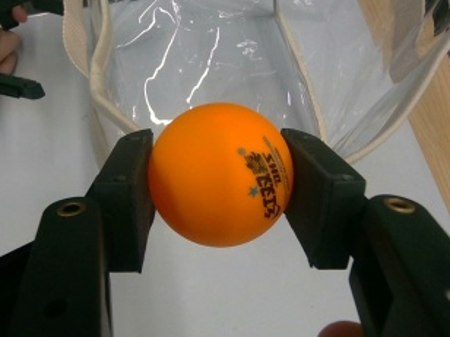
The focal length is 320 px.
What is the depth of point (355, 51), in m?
0.379
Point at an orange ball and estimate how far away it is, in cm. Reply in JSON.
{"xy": [219, 174], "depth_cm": 8.5}
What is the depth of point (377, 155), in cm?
34.6
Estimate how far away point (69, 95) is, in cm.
37.0
